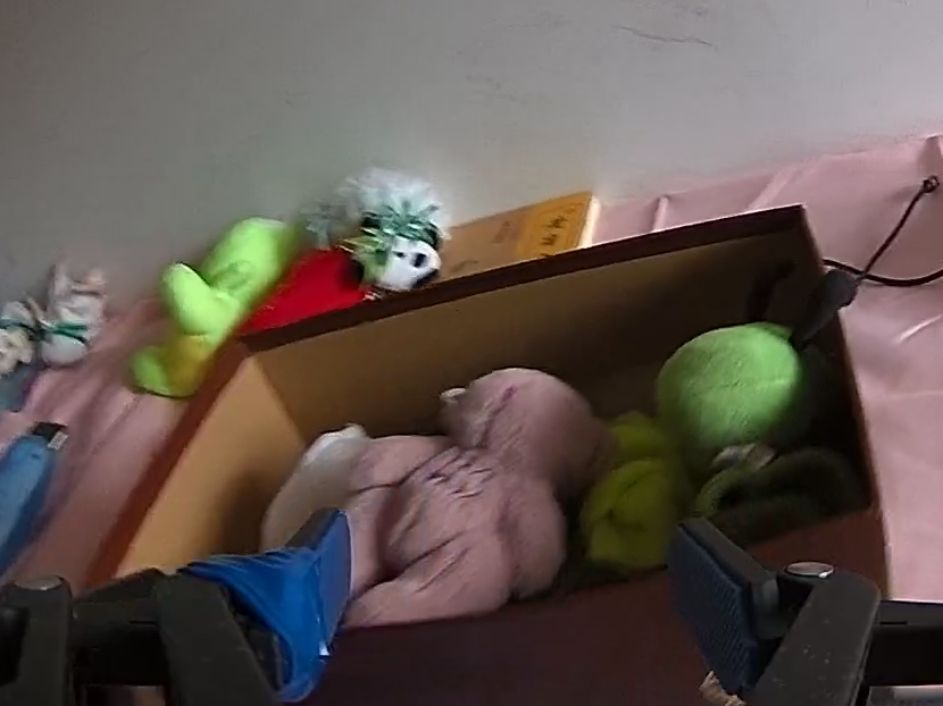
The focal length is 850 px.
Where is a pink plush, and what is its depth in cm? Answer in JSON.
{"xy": [452, 523], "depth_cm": 31.4}
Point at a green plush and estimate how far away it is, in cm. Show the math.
Location: (736, 385)
Endpoints: (660, 421), (811, 365)
Size in the image = √((811 - 660)² + (421 - 365)²) = 161 px
Real size ≈ 5.8 cm
Depth = focal length · real size / size in the image = 850 · 5.8 / 161 = 30.6 cm
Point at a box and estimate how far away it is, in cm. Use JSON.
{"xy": [598, 662], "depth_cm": 24.9}
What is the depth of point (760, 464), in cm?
28.0
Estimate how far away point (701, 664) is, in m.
0.25
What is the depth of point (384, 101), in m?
0.69
